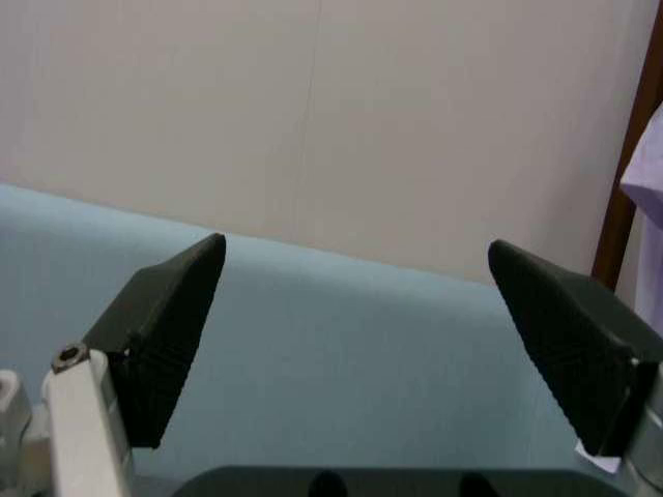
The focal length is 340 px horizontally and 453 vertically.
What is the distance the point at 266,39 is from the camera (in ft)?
2.424

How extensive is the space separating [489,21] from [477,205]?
0.322m

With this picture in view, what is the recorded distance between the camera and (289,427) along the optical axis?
0.715 meters

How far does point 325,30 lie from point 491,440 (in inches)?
31.24

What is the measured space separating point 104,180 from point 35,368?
31.7 cm

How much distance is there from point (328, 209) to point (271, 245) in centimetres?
16.3

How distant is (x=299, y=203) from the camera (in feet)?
2.637

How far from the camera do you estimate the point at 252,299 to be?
2.262ft

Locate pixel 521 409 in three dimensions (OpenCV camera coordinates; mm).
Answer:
(439, 269, 754)

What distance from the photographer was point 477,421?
75.7 centimetres

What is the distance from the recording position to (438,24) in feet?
2.504

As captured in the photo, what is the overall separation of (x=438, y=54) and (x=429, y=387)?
22.49 inches

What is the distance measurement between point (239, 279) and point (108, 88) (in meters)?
0.435

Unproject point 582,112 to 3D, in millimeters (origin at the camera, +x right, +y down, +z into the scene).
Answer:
(635, -260, 826)

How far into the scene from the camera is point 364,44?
2.484 feet

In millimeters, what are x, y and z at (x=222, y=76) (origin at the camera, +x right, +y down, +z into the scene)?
(-236, -293, 743)

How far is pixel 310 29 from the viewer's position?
29.24 inches

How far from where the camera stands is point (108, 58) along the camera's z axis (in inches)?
28.29
